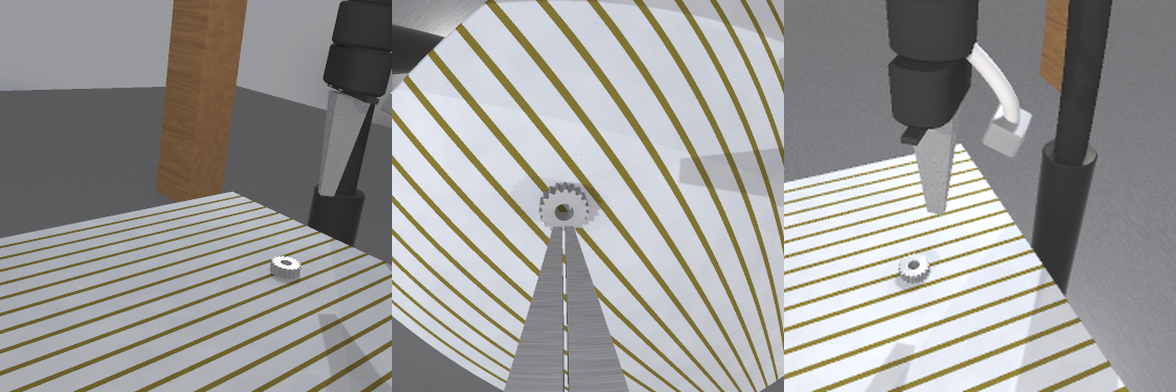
How far into the scene is the spot at x=646, y=133, counting from the camera?
Options: 9.8 centimeters | 21.0 centimeters | 95.4 centimeters | 44.7 centimeters
Answer:
21.0 centimeters
the depth at the gear at x=563, y=198?
Options: 20.9 centimeters | 42.9 centimeters
Answer:
20.9 centimeters
Which is the far one, the spot at x=496, y=379 or the spot at x=675, y=125?
Options: the spot at x=496, y=379 | the spot at x=675, y=125
Answer:
the spot at x=496, y=379
Which is closer to the camera if you compare the spot at x=469, y=197 and the spot at x=605, y=247?
Options: the spot at x=469, y=197 | the spot at x=605, y=247
Answer:
the spot at x=469, y=197
The spot at x=648, y=253 or the spot at x=436, y=55, farther from camera?
Options: the spot at x=648, y=253 | the spot at x=436, y=55
Answer:
the spot at x=648, y=253
